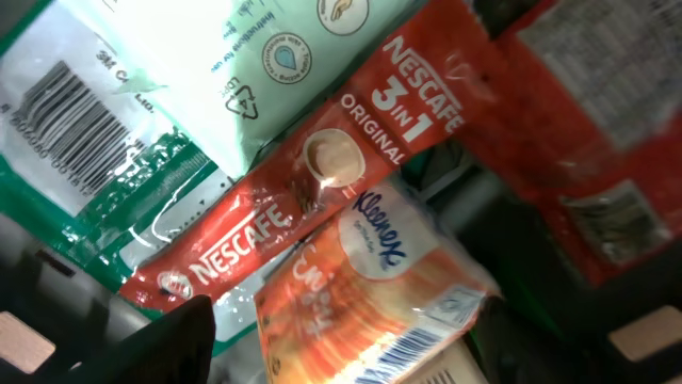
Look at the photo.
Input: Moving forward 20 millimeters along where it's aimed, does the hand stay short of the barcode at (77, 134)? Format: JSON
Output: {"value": true}
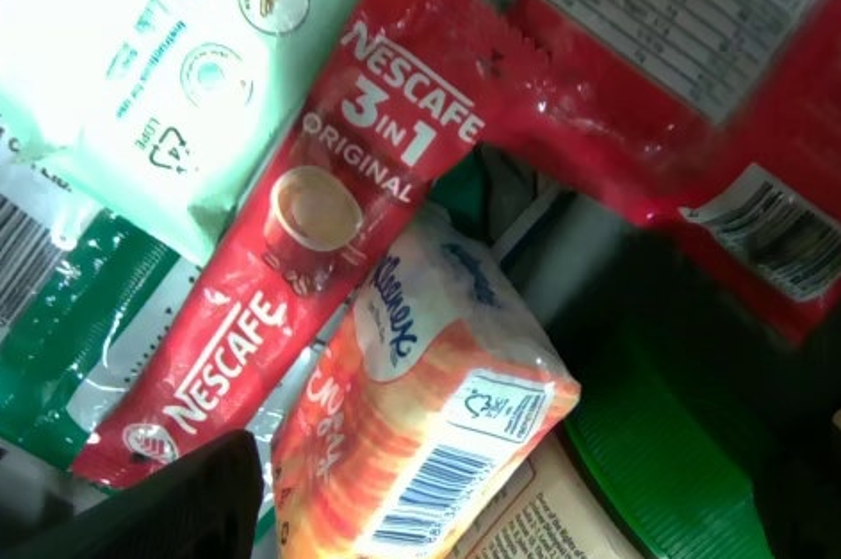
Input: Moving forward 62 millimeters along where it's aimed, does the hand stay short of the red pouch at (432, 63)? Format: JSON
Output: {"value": false}
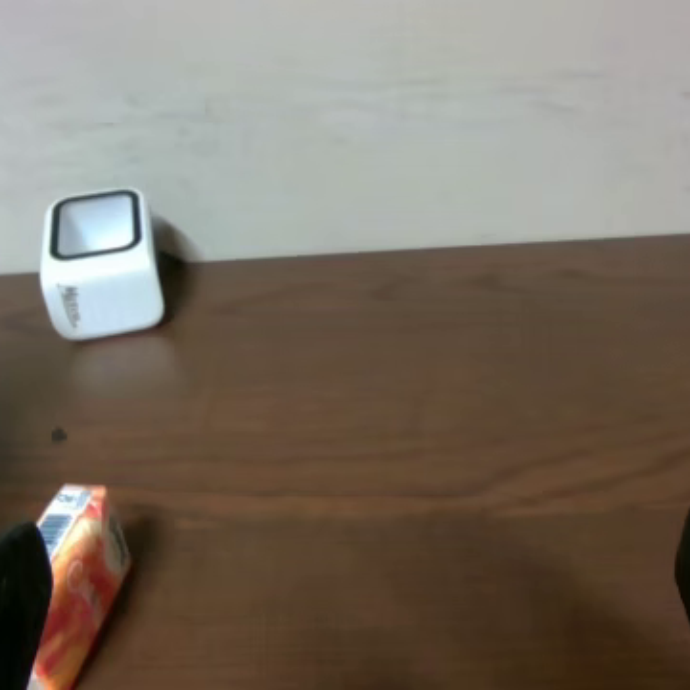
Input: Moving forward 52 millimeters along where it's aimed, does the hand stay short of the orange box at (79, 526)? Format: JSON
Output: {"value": true}
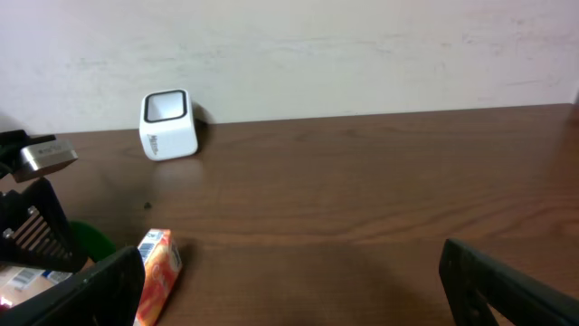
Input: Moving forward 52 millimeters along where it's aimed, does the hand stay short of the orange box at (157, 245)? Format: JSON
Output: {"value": true}
